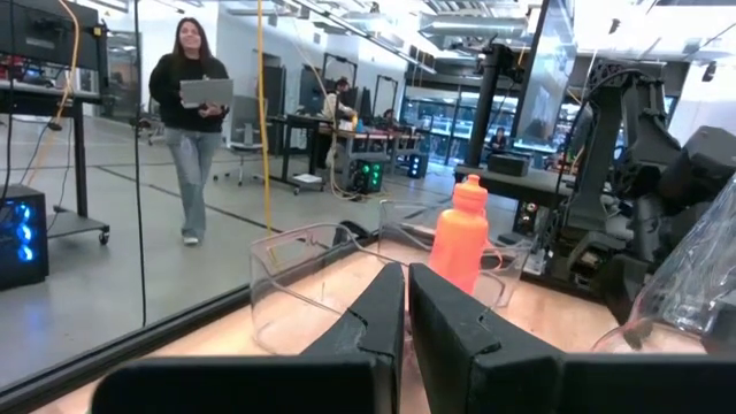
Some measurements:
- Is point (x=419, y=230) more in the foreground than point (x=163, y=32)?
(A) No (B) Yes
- B
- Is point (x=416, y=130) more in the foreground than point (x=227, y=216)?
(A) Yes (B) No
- B
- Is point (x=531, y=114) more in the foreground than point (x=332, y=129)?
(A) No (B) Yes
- B
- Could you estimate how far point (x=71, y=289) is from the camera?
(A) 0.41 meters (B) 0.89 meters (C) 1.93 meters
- C
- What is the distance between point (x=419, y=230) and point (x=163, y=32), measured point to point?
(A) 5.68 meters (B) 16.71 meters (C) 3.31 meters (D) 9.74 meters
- A
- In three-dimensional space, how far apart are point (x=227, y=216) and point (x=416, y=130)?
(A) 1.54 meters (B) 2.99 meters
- B
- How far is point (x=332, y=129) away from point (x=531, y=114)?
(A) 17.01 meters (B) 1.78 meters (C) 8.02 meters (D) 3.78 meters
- D
